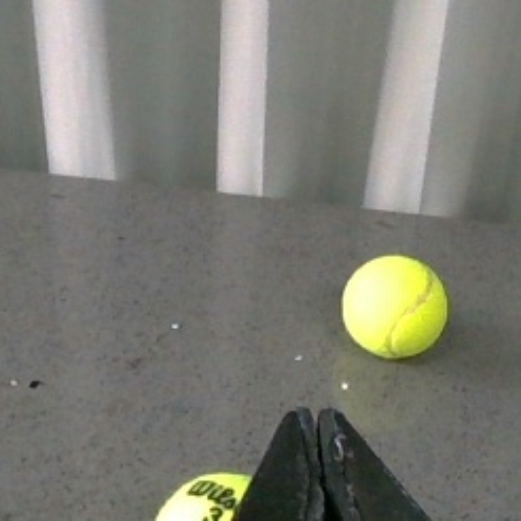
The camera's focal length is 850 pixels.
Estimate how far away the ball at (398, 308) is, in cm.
53.6
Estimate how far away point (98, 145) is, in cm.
76.0
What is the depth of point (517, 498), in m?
0.458
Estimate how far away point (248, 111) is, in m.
0.712
